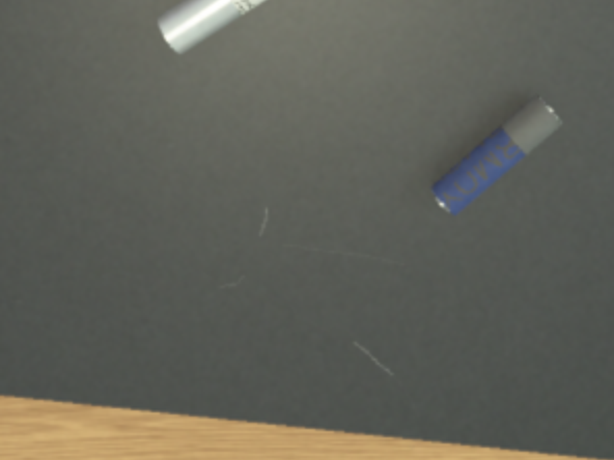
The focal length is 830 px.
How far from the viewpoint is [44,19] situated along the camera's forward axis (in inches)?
11.70

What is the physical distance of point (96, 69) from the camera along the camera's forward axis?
304 mm

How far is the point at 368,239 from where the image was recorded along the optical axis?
0.329 metres

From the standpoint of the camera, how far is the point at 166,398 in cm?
35.7

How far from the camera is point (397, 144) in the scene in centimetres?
31.4

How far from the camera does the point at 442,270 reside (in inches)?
13.15

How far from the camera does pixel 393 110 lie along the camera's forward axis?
0.310 m

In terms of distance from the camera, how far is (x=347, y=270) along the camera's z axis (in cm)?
33.4

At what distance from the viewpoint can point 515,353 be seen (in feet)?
1.144
